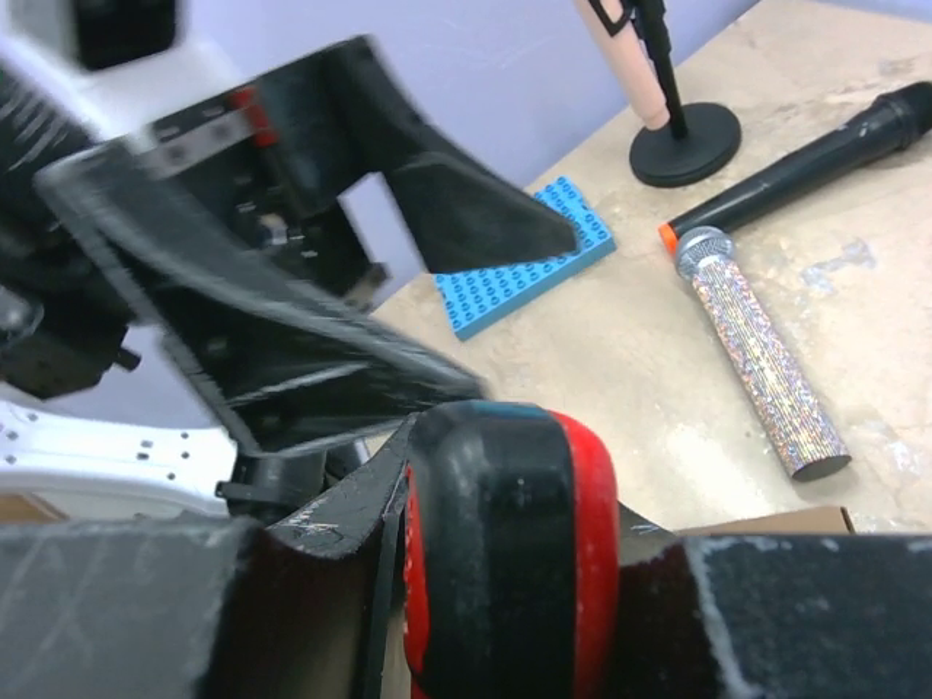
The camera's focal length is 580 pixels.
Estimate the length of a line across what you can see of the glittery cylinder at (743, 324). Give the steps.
Actual size ≈ 22.1 cm
Endpoints: (692, 230), (824, 475)
Size in the image = √((824 - 692)² + (475 - 230)²) = 278 px
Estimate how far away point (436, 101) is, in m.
0.641
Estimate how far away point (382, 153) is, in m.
0.230
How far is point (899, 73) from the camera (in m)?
0.535
